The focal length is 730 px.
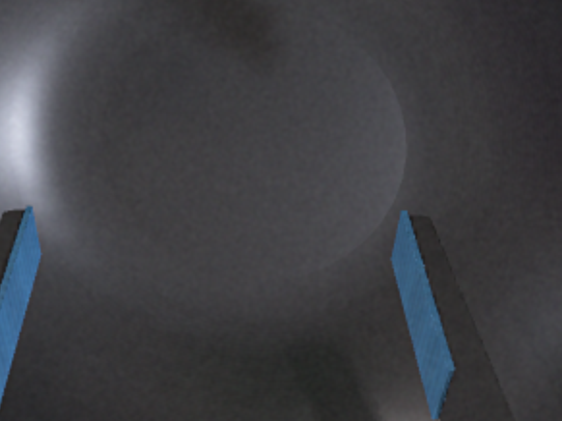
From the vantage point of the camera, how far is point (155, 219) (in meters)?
0.189

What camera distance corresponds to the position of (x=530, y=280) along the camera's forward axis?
17.7 cm

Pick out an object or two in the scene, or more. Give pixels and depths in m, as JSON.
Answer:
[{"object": "bowl", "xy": [267, 126], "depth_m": 0.175}]

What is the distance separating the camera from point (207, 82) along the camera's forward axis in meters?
0.170

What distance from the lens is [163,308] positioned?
19.9 centimetres

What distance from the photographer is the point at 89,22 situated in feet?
0.532

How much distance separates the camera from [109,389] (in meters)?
0.195

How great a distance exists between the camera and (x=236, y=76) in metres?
0.169
